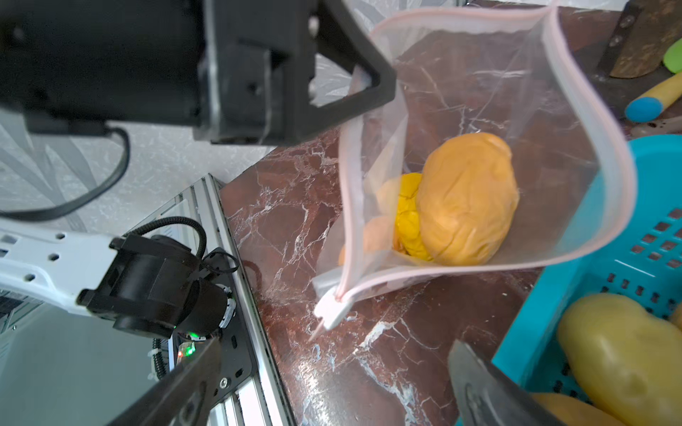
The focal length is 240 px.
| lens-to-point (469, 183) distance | 6.0 inches |
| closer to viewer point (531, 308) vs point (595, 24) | point (531, 308) |
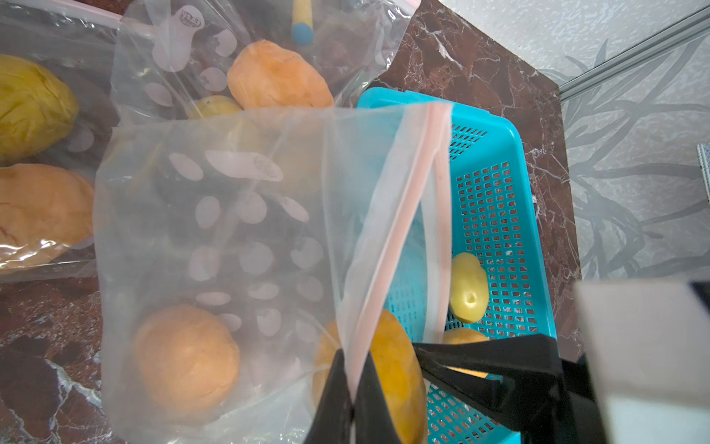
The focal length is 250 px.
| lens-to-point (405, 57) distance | 16.5 inches |
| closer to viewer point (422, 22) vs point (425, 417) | point (425, 417) |
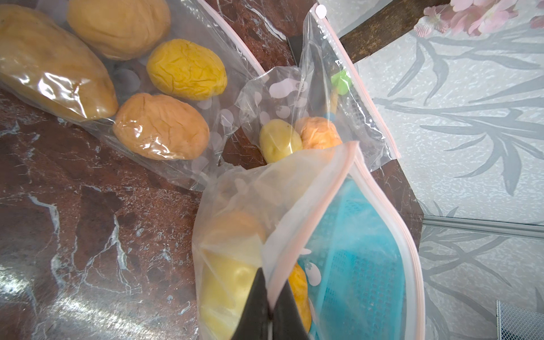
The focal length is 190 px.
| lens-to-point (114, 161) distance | 8.0 inches |
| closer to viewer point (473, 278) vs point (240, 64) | point (240, 64) |
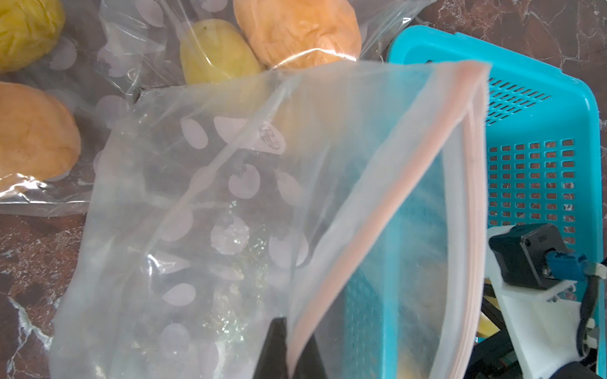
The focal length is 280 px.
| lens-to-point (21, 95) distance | 6.1 inches |
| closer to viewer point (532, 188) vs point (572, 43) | point (532, 188) |
